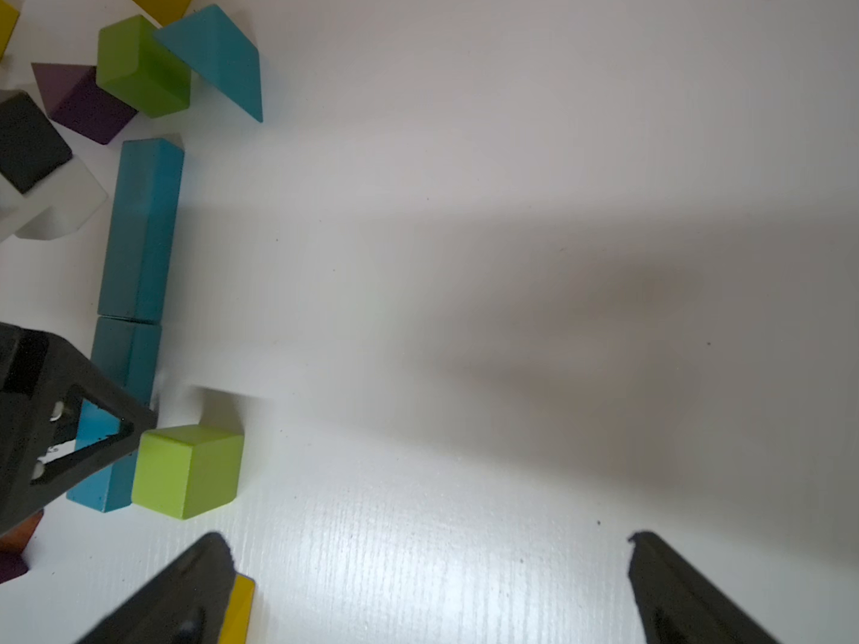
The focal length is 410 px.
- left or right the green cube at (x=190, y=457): Left
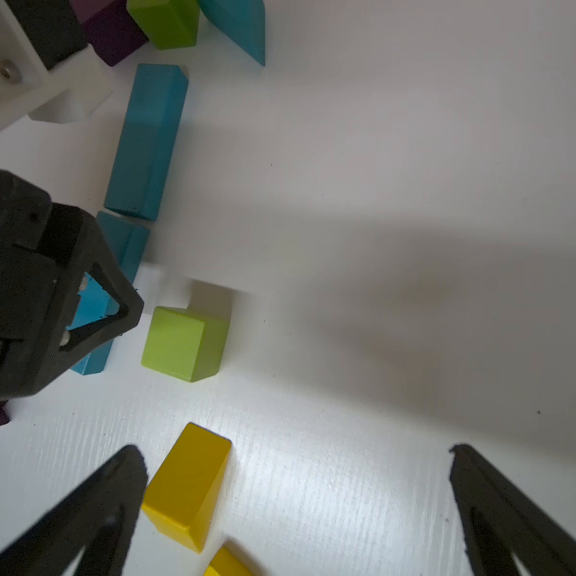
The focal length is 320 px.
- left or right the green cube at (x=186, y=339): Left
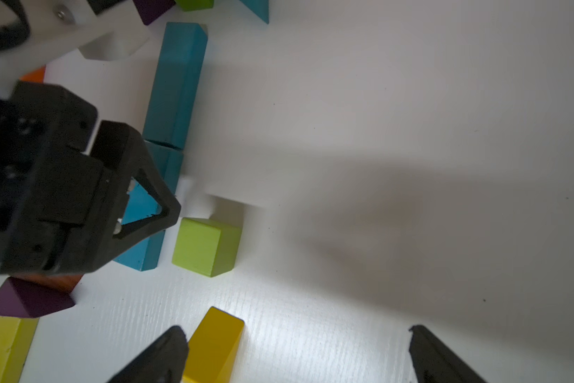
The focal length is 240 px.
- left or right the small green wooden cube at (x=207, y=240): Left
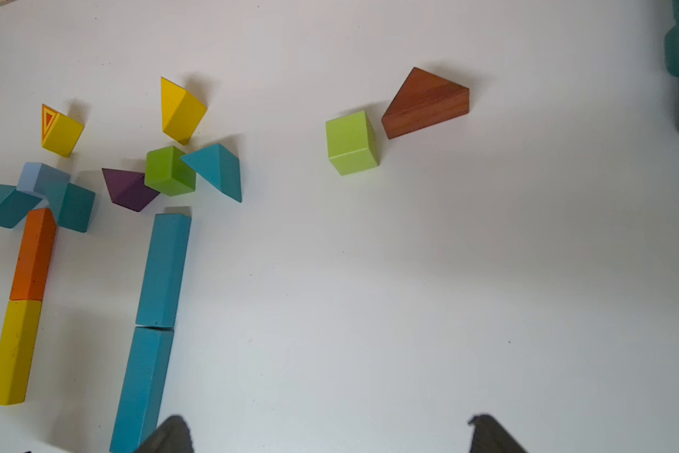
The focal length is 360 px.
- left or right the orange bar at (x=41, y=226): Left
